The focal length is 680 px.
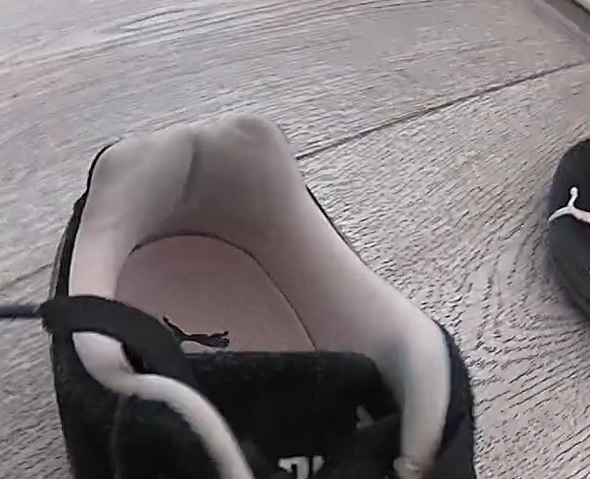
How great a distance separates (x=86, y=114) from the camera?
292mm

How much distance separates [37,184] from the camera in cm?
25.9

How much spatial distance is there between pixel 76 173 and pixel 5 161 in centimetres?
3.2

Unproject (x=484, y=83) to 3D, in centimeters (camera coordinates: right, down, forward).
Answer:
(11.3, -9.7, 39.3)

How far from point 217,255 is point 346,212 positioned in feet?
0.51

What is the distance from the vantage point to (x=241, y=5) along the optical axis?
38.5cm

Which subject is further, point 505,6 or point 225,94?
point 505,6

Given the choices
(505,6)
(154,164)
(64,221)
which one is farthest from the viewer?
(505,6)

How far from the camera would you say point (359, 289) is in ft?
0.44

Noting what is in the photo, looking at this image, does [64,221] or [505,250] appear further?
[505,250]

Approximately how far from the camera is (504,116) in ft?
1.22

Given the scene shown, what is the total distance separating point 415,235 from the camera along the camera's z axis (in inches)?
11.30

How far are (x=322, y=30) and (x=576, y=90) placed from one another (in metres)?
0.18

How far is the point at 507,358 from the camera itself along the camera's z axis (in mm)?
254

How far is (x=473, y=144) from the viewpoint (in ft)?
1.13

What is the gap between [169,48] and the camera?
340mm

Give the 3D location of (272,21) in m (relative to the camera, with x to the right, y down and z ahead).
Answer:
(-0.013, -0.128, 0.381)

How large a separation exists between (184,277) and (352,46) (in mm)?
281

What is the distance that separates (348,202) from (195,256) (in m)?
0.16

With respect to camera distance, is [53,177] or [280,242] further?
[53,177]

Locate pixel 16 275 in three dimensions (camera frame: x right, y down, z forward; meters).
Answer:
(-0.099, 0.010, 0.228)

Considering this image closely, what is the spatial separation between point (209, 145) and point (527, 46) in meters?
0.38

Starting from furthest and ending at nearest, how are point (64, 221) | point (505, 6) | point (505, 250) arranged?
1. point (505, 6)
2. point (505, 250)
3. point (64, 221)
